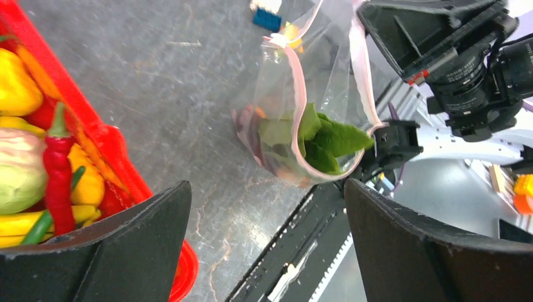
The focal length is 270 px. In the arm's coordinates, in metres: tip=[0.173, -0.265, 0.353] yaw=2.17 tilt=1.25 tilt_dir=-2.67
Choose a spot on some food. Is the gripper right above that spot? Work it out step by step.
Food: at (22, 173)
Where the gripper would land: (201, 228)
Gap right in the image ≈ -0.208 m
Gap up in the image ≈ 0.048 m
Image right, in the arm's axes = (cos(yaw), sin(yaw)) = (cos(2.17), sin(2.17)) = (-0.564, 0.826)
Image up, in the arm's axes = (-sin(yaw), cos(yaw)) = (-0.826, -0.564)
Move = gap right × image right + gap up × image up = -0.208 × (-0.564, 0.826) + 0.048 × (-0.826, -0.564) = (0.078, -0.199) m
Target = tip + move = (0.173, -0.265) + (0.078, -0.199) = (0.251, -0.464) m
Length of the move = √(0.078² + (-0.199)²) = 0.214 m
Lined up (within 0.02 m)? 0.214 ≥ 0.02, so no
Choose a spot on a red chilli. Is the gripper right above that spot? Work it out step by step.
Red chilli: at (60, 138)
Where the gripper would land: (201, 228)
Gap right in the image ≈ -0.162 m
Gap up in the image ≈ 0.073 m
Image right, in the arm's axes = (cos(yaw), sin(yaw)) = (cos(2.17), sin(2.17)) = (-0.564, 0.826)
Image up, in the arm's axes = (-sin(yaw), cos(yaw)) = (-0.826, -0.564)
Move = gap right × image right + gap up × image up = -0.162 × (-0.564, 0.826) + 0.073 × (-0.826, -0.564) = (0.031, -0.175) m
Target = tip + move = (0.173, -0.265) + (0.031, -0.175) = (0.204, -0.440) m
Length of the move = √(0.031² + (-0.175)²) = 0.178 m
Lined up (within 0.02 m)? 0.178 ≥ 0.02, so no
